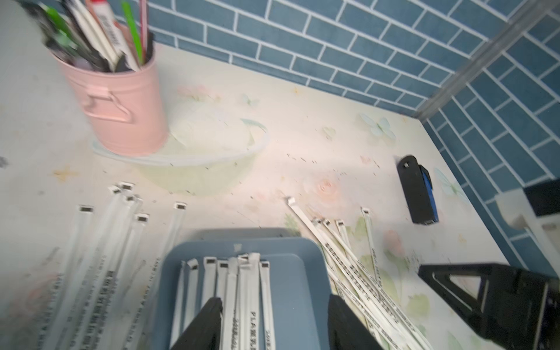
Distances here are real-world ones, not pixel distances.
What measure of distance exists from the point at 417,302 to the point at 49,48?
537 millimetres

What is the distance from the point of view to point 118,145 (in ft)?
0.853

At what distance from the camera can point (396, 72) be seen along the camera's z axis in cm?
56.8

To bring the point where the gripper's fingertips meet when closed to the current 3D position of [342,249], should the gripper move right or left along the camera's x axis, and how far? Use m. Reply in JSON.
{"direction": "right", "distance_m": 0.111}

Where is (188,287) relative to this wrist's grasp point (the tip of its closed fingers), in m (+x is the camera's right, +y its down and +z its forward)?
(-0.093, 0.053, 0.121)

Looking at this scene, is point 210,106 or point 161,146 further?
point 210,106

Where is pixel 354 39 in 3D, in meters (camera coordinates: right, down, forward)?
(0.201, -0.345, 0.488)

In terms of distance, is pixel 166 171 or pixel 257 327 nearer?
pixel 257 327

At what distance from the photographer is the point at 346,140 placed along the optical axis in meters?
0.465

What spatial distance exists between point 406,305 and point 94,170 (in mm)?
476

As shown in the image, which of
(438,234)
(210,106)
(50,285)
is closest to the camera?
(50,285)

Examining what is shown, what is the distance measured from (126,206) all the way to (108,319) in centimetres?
11.3

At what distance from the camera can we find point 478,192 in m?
0.529

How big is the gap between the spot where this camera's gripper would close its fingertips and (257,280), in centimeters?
16.1

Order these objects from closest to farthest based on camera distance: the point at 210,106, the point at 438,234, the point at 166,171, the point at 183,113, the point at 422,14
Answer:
the point at 166,171
the point at 183,113
the point at 210,106
the point at 438,234
the point at 422,14

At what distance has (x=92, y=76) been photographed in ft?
0.625

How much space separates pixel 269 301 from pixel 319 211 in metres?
0.156

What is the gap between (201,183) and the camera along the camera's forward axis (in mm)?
288

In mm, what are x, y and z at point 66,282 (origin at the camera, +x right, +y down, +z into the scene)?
(-201, 86, 190)

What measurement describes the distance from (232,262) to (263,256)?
0.143 ft

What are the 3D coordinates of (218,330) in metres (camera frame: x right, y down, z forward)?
(-0.024, 0.059, 0.086)

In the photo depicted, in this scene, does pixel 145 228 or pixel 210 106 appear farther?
pixel 210 106

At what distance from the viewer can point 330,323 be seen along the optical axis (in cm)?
8.6

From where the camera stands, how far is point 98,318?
18.5 cm

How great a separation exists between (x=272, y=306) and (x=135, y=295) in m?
0.150

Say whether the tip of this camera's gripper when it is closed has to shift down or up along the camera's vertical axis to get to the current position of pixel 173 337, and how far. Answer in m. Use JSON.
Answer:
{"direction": "down", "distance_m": 0.088}

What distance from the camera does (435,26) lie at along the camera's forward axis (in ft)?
1.579
